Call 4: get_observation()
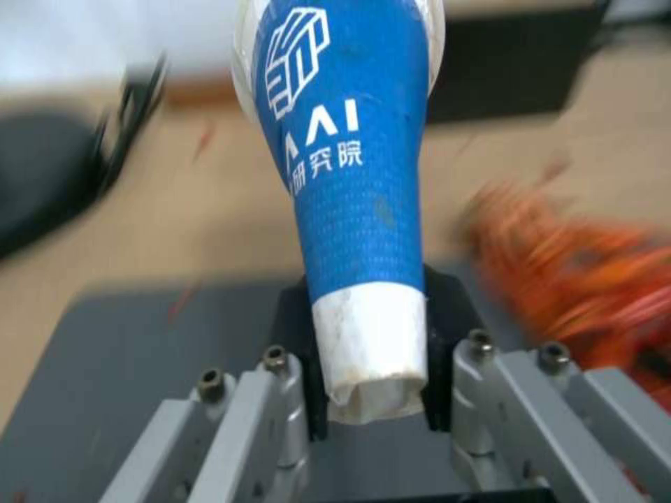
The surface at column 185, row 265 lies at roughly 266 millimetres from the camera.
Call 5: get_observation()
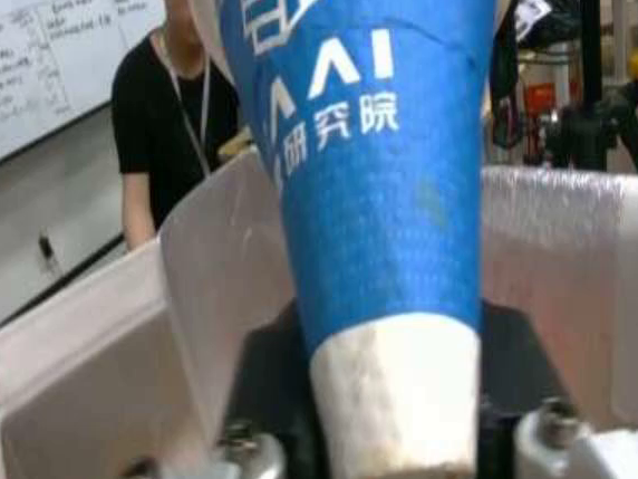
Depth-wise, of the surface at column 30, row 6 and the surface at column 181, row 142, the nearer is the surface at column 181, row 142.
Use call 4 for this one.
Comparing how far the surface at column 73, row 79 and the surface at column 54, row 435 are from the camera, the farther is the surface at column 73, row 79.
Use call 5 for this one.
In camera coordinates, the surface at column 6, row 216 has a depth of 2456 millimetres.
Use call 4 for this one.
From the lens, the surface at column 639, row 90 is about 364 millimetres away.
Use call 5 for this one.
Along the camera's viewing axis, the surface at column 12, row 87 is 2242 millimetres out.
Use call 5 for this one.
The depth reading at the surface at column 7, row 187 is 2451 millimetres.
